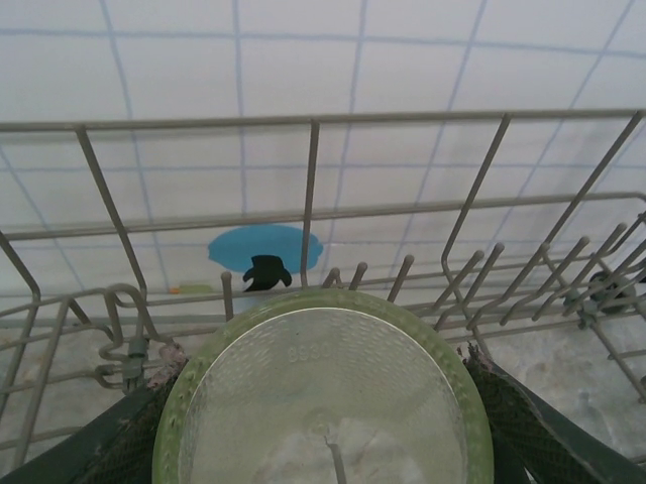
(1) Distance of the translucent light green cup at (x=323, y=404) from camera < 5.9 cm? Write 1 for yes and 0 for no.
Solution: 0
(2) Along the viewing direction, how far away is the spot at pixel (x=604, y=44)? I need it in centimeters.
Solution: 22.0 cm
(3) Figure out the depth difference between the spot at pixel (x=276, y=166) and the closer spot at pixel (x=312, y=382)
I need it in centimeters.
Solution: 16.1 cm
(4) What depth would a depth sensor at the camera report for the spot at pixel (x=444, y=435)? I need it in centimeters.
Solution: 8.5 cm
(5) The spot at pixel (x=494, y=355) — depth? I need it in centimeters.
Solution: 29.9 cm
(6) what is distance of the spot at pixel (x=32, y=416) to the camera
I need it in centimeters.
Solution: 17.0 cm
